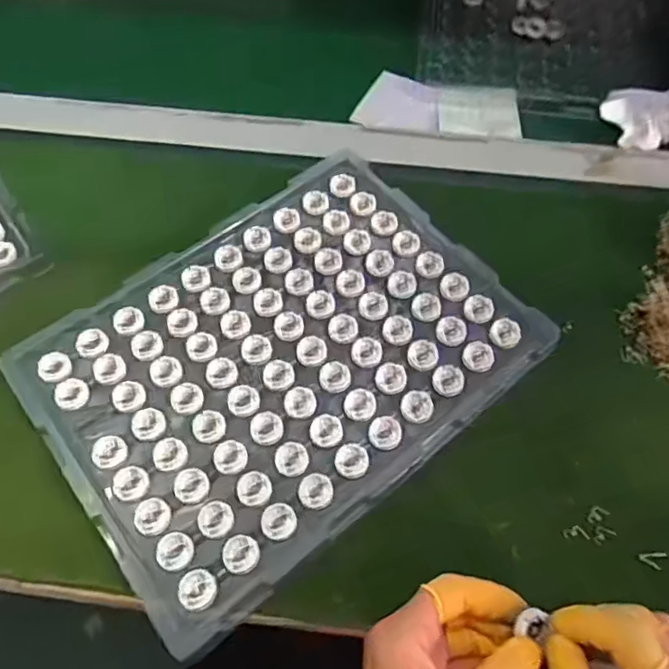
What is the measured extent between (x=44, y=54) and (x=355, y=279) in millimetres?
485

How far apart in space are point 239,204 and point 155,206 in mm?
76

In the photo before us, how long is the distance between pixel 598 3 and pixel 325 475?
0.69 meters

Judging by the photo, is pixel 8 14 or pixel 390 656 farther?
pixel 8 14

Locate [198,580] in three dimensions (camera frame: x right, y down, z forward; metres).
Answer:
(-0.085, 0.154, 0.371)

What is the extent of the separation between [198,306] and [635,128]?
0.46m

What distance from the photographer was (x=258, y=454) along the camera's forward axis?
1.347ft

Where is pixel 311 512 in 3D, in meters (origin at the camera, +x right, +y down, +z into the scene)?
(-0.016, 0.119, 0.395)

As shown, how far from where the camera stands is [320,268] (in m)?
0.49

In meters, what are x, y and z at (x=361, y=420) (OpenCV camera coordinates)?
(0.020, 0.062, 0.424)

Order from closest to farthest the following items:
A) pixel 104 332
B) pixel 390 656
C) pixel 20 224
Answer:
pixel 390 656, pixel 104 332, pixel 20 224

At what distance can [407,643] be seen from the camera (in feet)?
0.96

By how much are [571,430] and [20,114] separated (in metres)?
0.58

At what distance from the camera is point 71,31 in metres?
0.66

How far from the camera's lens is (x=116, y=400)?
1.397 ft

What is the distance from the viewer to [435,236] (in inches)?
19.75

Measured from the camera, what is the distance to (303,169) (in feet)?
1.73

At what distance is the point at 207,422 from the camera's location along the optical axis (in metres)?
0.42

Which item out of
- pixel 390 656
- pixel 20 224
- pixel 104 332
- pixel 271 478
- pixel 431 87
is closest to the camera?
pixel 390 656

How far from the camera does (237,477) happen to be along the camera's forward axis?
40.4 cm

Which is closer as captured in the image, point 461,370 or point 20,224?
point 461,370

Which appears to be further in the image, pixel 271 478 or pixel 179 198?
pixel 179 198

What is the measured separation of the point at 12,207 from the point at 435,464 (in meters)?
0.42
